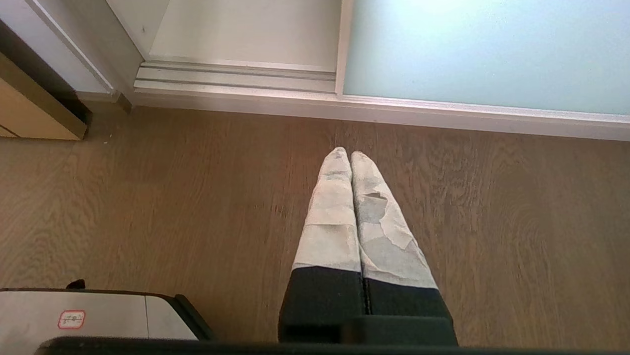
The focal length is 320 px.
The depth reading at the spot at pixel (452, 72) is 69.5 cm.
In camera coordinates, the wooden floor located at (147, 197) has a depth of 76.4 cm.
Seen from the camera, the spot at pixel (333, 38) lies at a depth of 86.3 cm.
